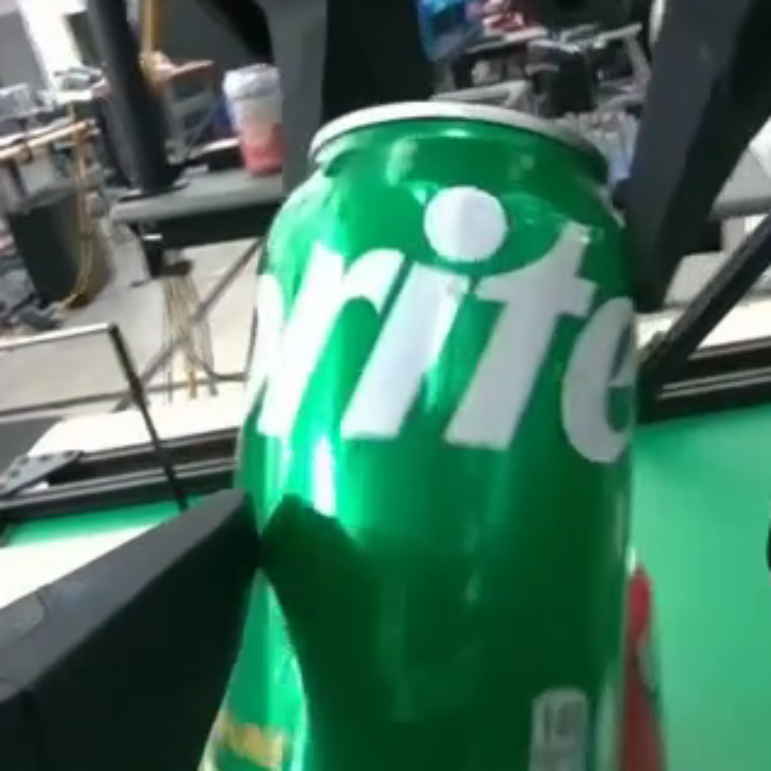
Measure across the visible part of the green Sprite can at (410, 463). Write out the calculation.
Real span ≈ 5.7 cm
Endpoints: (240, 456), (629, 473)
Span in pixels = √((629 - 240)² + (473 - 456)²) = 389 px
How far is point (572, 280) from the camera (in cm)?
10.9
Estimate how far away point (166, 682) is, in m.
0.08
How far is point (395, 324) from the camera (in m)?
0.10
